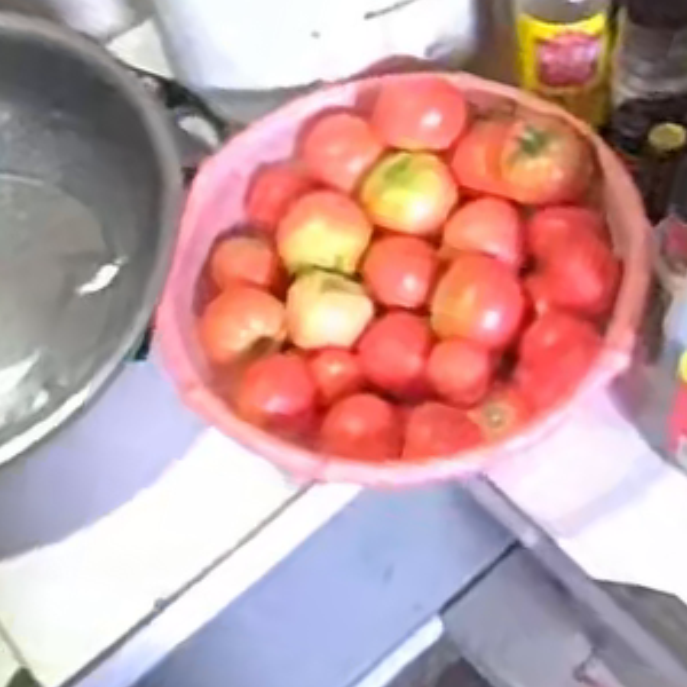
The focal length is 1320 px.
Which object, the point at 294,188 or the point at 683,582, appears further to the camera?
the point at 294,188

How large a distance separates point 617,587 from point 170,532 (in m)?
0.298

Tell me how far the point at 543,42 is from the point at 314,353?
0.284m

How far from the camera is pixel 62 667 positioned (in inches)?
34.54

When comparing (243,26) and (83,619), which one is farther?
(243,26)

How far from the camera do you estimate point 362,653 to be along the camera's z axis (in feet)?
4.243

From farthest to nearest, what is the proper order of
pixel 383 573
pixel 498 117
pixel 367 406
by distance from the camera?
1. pixel 383 573
2. pixel 498 117
3. pixel 367 406

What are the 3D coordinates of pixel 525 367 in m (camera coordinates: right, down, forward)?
(0.122, 0.016, 0.883)

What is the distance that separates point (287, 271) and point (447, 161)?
0.459 feet

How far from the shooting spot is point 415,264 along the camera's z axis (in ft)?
3.087

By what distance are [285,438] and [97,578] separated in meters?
0.153

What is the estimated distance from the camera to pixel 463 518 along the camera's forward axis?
129.1 centimetres

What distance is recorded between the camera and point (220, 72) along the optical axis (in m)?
1.036

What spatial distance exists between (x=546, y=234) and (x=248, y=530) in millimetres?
289

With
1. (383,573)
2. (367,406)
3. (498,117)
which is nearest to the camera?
(367,406)

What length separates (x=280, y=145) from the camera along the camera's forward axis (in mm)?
990

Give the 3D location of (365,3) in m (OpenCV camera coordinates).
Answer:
(0.015, -0.250, 0.961)

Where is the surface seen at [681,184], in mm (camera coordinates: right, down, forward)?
(228, -107, 873)

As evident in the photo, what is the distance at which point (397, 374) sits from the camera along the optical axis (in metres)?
0.896

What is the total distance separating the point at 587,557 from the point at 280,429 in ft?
0.736

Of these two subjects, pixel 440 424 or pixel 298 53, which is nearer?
pixel 440 424

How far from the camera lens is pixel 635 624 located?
0.891m

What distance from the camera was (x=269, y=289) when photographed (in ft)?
3.082
